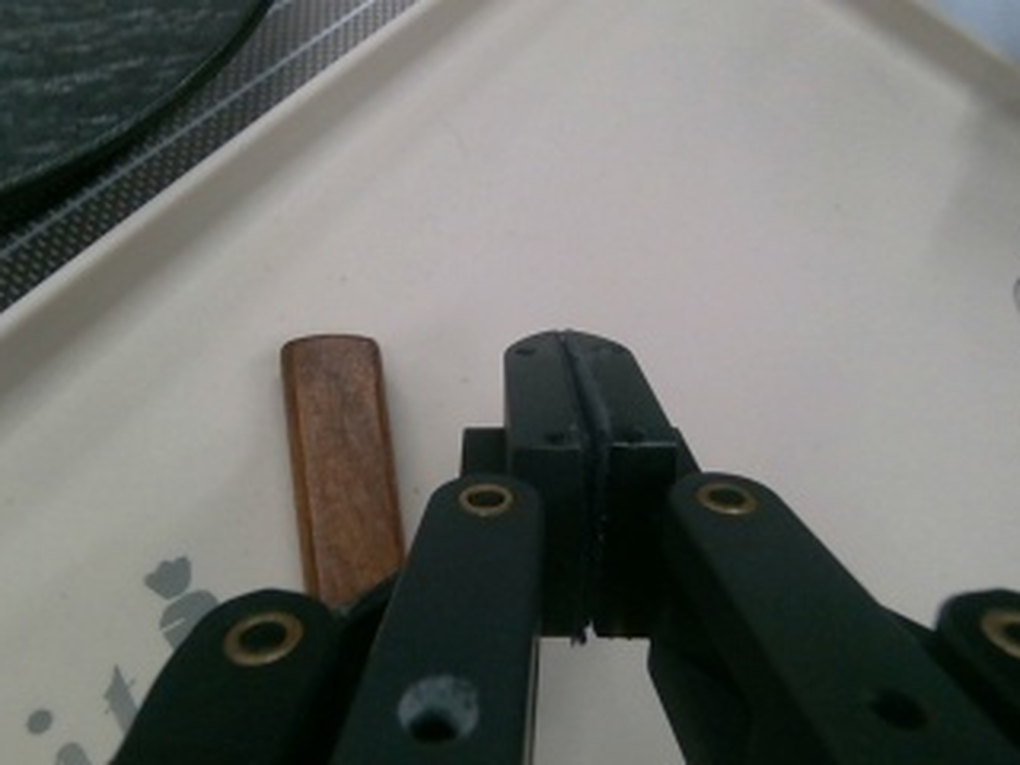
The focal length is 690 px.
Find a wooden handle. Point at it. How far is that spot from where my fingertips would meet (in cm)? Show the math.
Where the fingertips would meet: at (552, 395), depth: about 11.2 cm
Wooden handle: at (339, 463), depth: about 10.9 cm
Ahead = object depth - fingertip depth = 10.9 - 11.2 = -0.3 cm
Right of the fingertips: about -3.4 cm
Down from the fingertips: about 1.1 cm
Distance = sqrt(ahead^2 + right^2 + down^2) = sqrt((-0.3)^2 + (-3.4)^2 + 1.1^2) = 3.6 cm
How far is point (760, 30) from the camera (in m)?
0.205
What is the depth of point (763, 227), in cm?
16.9
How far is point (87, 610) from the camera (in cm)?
9.9
